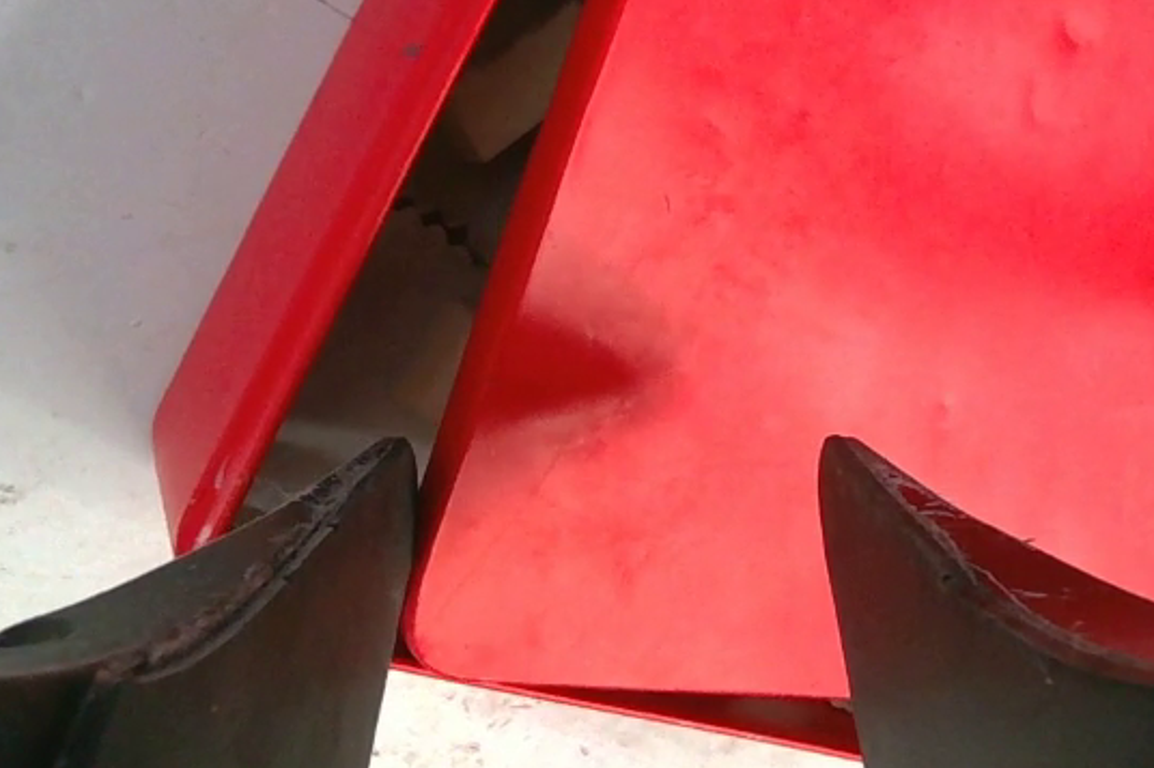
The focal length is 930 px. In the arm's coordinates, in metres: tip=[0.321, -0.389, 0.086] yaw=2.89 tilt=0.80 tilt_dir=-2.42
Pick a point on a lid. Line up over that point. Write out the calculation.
Lid: at (920, 211)
Spot straight below the gripper: (610, 447)
Error right in the image ~ 0.068 m
Error up in the image ~ 0.034 m
Image right, in the arm's axes = (cos(yaw), sin(yaw)) = (cos(2.89), sin(2.89)) = (-0.969, 0.249)
Image up, in the arm's axes = (-sin(yaw), cos(yaw)) = (-0.249, -0.969)
Move = error right * image right + error up * image up = 0.068 * (-0.969, 0.249) + 0.034 * (-0.249, -0.969) = (-0.074, -0.016) m
New position = tip + move = (0.321, -0.389) + (-0.074, -0.016) = (0.247, -0.405) m
Length of the move = sqrt((-0.074)**2 + (-0.016)**2) = 0.076 m
Already lined up (within 0.02 m)? 0.076 >= 0.02, so no
